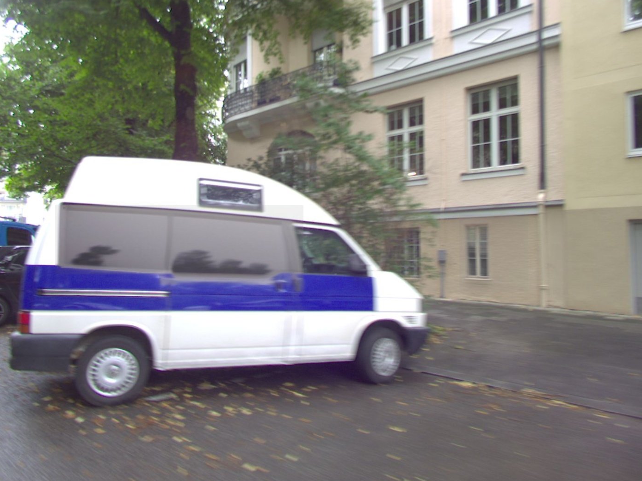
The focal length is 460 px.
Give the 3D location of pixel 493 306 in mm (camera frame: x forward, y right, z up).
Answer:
(11759, 4289, -1592)

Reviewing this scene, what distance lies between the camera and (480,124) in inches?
508

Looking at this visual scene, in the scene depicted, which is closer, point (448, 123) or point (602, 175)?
point (602, 175)

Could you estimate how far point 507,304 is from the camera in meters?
11.9

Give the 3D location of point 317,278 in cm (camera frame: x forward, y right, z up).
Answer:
(504, -4, -40)

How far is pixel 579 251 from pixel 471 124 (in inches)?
172

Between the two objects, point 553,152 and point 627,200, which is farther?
point 553,152

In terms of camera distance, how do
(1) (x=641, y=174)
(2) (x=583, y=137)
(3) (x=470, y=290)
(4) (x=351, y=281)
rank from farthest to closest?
(3) (x=470, y=290) → (2) (x=583, y=137) → (1) (x=641, y=174) → (4) (x=351, y=281)

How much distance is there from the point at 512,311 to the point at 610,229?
2794 mm

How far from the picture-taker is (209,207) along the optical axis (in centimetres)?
473

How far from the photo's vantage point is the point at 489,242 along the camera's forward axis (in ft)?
41.3

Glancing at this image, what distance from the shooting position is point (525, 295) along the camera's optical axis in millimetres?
11762

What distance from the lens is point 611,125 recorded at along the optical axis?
10.6 metres

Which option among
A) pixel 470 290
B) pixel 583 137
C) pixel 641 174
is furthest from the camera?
pixel 470 290

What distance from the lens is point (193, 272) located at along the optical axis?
176 inches

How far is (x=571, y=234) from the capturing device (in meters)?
11.1

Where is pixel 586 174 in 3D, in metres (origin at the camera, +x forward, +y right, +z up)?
(10.93, 6.15, 1.49)

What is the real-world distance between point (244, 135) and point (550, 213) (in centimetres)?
1162

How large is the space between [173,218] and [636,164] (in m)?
10.3

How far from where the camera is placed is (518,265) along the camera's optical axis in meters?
11.8

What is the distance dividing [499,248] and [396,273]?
7859 millimetres

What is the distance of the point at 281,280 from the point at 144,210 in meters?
1.54
